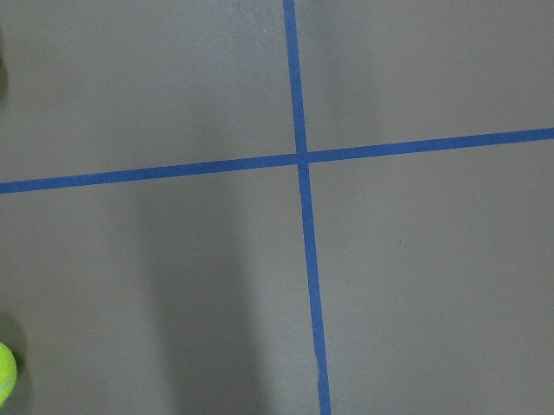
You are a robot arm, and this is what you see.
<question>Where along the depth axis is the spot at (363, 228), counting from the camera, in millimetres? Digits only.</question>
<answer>365</answer>
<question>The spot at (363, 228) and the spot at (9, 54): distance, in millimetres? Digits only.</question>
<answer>368</answer>
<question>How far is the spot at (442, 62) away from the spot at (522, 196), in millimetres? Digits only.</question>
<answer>141</answer>
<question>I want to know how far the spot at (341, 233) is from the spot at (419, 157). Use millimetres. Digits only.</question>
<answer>99</answer>
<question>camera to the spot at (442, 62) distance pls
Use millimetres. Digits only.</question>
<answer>361</answer>
